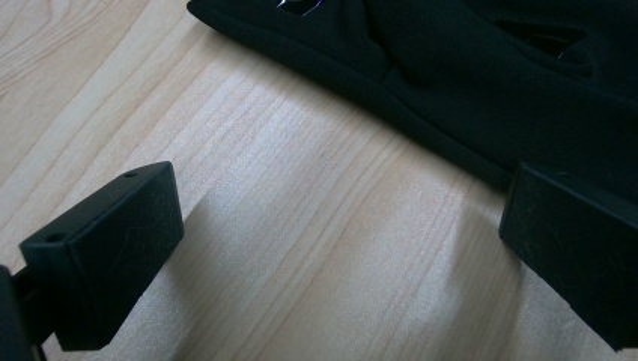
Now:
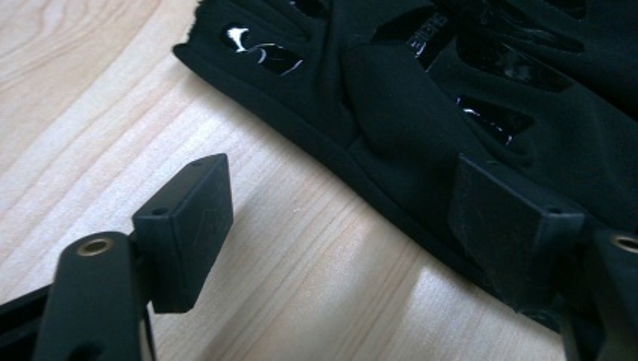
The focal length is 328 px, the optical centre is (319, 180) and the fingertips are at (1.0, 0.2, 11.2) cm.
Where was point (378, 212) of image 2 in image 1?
[422, 146]
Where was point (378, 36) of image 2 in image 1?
out of view
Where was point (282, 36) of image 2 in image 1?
out of view
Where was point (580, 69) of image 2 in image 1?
out of view
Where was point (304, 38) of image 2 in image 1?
out of view
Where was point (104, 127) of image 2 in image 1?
[118, 102]
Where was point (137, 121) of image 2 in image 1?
[151, 92]
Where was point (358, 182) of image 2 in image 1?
[398, 116]
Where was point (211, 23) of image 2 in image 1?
out of view
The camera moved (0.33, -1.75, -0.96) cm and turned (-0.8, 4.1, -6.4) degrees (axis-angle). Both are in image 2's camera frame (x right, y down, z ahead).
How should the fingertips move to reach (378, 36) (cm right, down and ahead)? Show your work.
In image 1: out of view, so can't triangulate
Estimated depth ~ 13.0 cm
Right of the camera = (x - centre x) * depth / focal length = (378 - 319) * 13.0 / 328 = 2.3 cm
Down from the camera = (y - centre y) * depth / focal length = (36 - 180) * 13.0 / 328 = -5.7 cm
From the fingertips = (right, down, depth) - fingertips = (2.3, -5.7, 13.0) - (1.0, 0.2, 11.2) = (1.3, -5.9, 1.8) cm
Between the fingers? no
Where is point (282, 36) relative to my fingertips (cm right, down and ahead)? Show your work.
In image 1: out of view, so can't triangulate
Estimated depth ~ 12.6 cm
Right of the camera = (x - centre x) * depth / focal length = (282 - 319) * 12.6 / 328 = -1.4 cm
Down from the camera = (y - centre y) * depth / focal length = (36 - 180) * 12.6 / 328 = -5.5 cm
From the fingertips = (right, down, depth) - fingertips = (-1.4, -5.5, 12.6) - (1.0, 0.2, 11.2) = (-2.4, -5.7, 1.4) cm
Between the fingers? no
